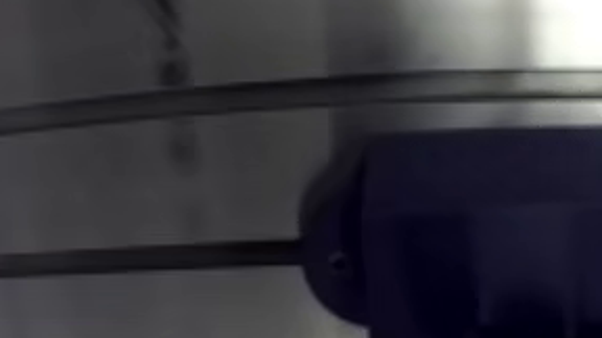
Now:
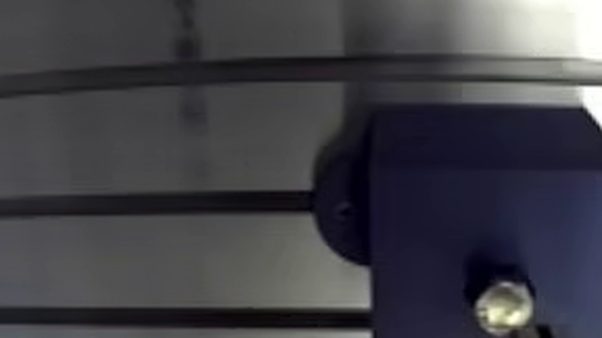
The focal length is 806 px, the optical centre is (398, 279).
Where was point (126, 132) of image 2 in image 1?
[98, 178]
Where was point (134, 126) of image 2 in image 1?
[107, 171]
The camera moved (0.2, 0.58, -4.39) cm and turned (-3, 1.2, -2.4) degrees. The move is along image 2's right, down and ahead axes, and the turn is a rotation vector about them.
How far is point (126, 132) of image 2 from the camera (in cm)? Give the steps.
Same point in image 1: (98, 178)
Lens distortion: too large to triangulate
Depth ≈ 28.1 cm
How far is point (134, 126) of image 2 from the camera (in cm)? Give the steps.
Same point in image 1: (107, 171)
Lens distortion: too large to triangulate
Depth ≈ 28.0 cm
